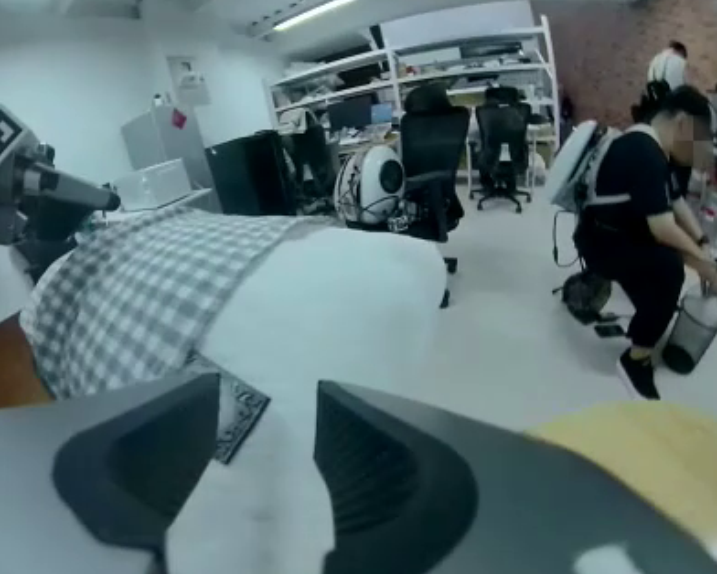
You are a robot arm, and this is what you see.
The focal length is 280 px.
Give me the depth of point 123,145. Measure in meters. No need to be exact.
That's 1.61 m.
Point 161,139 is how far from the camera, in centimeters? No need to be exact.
It's 156 cm away.
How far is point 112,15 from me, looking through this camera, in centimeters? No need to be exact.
Depth: 115 cm.
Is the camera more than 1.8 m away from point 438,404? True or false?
false
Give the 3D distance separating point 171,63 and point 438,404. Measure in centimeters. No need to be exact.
It's about 335 cm.
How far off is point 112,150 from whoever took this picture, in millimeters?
Depth: 1532 mm.
